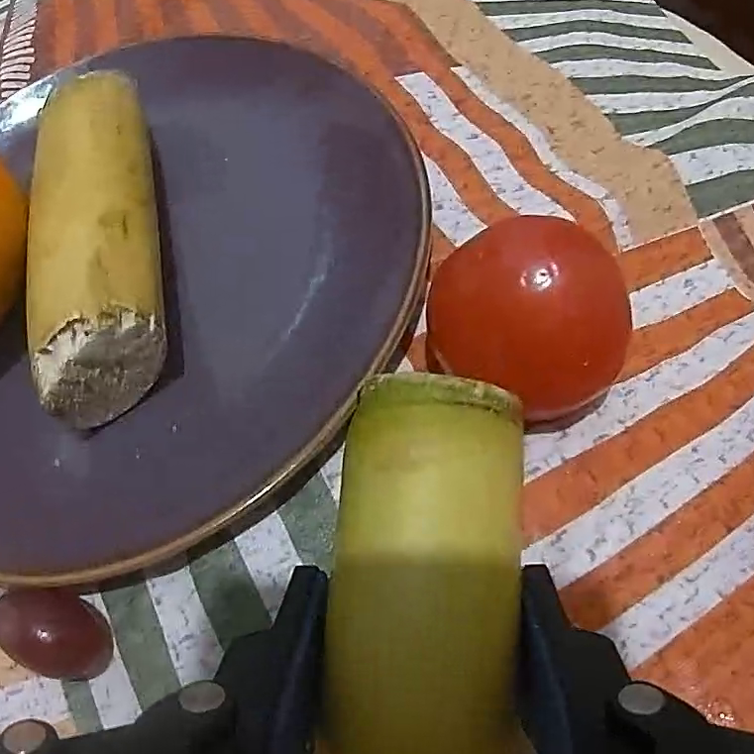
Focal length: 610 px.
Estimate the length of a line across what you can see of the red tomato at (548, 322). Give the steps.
Real size ~ 4.5 cm
Opposite edges: (446, 259), (622, 368)
Apparent size = sqrt((622 - 446)**2 + (368 - 259)**2) = 207 px
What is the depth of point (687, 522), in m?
0.133
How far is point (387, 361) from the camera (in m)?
0.138
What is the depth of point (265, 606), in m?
0.121
